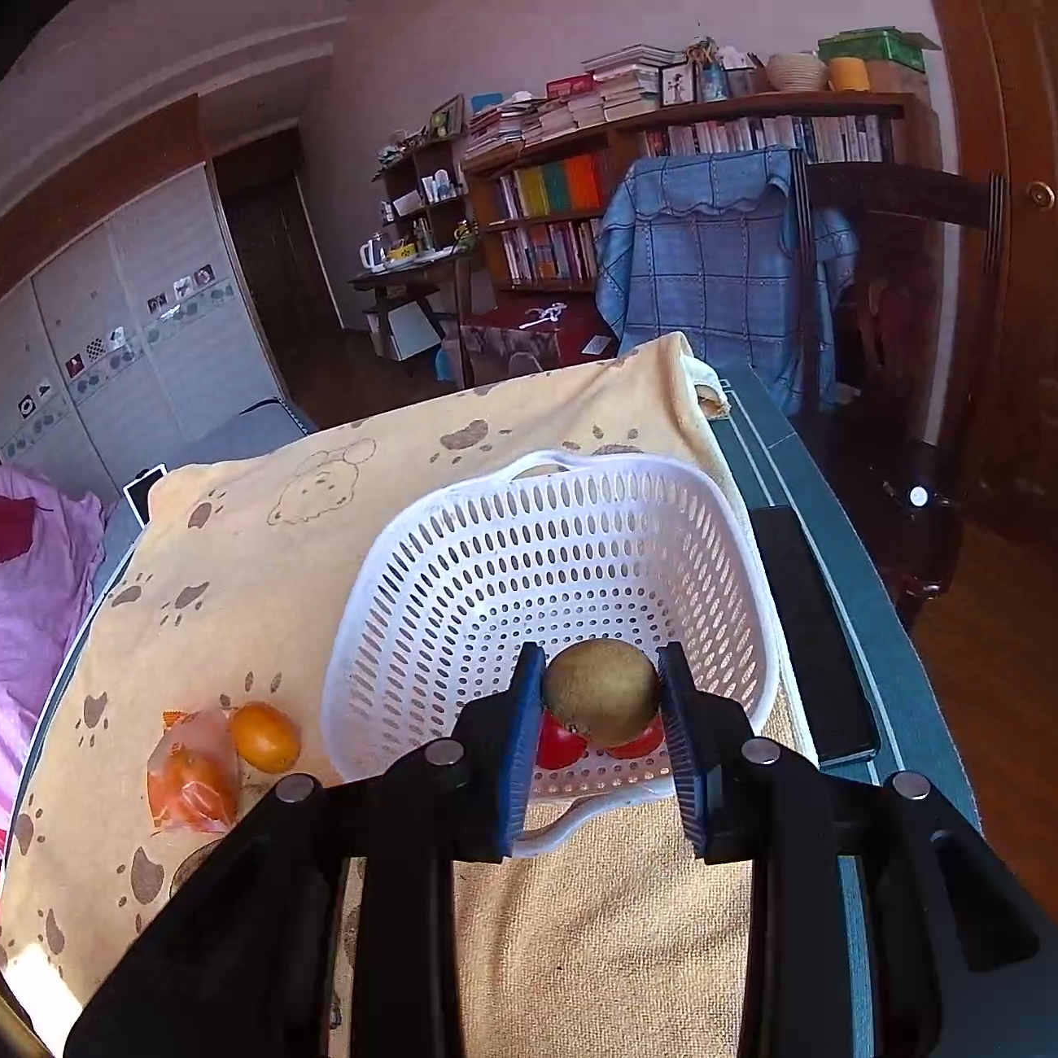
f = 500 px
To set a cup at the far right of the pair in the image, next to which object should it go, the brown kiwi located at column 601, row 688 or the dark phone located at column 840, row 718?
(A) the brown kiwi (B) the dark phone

B

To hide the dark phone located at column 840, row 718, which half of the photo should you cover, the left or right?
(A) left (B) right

B

